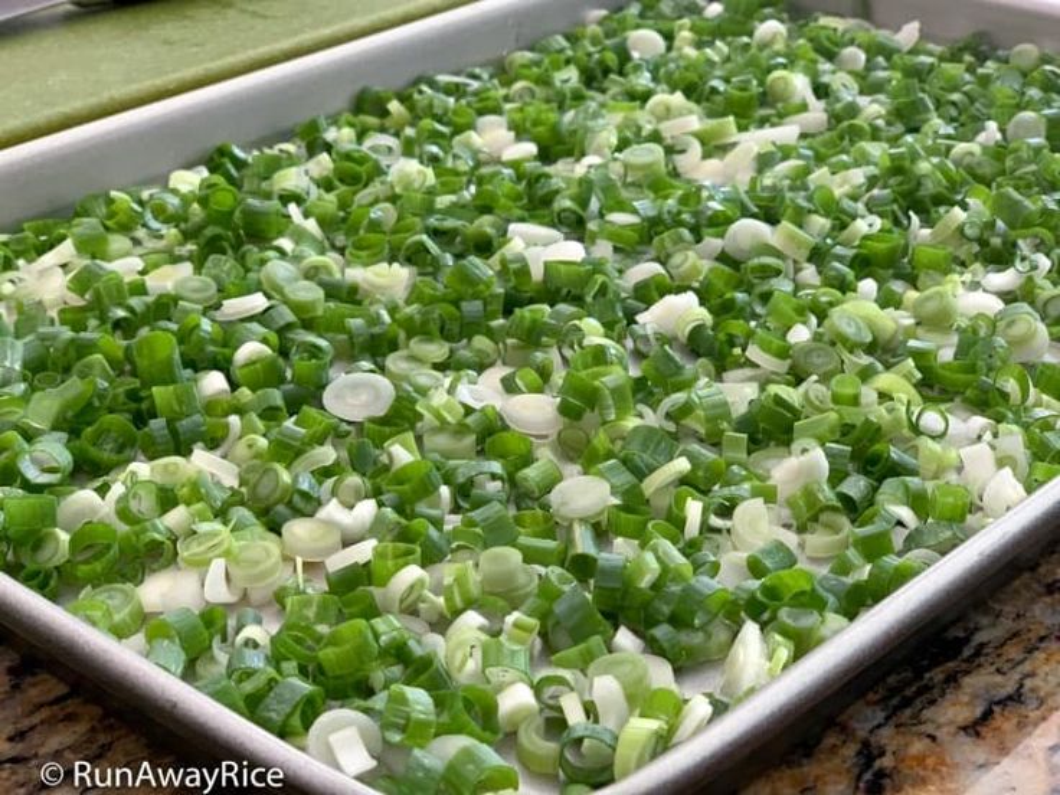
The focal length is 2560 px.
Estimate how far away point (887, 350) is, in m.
0.652
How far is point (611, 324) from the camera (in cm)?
65.9
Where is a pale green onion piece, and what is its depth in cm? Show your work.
Position in the image: (745, 663)
Endpoints: (733, 700), (756, 624)
Span in pixels = sqrt((756 - 733)^2 + (700 - 624)^2) = 79 px
True span ≈ 1.6 cm
Distance = focal length * true span / span in pixels = 2560 * 1.6 / 79 = 51.8 cm
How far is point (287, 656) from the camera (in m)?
0.515
